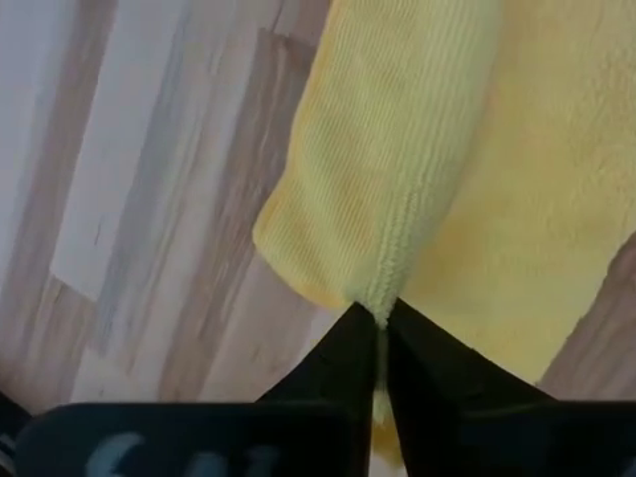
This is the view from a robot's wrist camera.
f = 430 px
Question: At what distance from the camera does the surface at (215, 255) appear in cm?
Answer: 23.2

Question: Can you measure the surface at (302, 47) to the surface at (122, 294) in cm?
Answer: 17.4

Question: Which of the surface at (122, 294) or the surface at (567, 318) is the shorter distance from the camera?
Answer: surface at (567, 318)

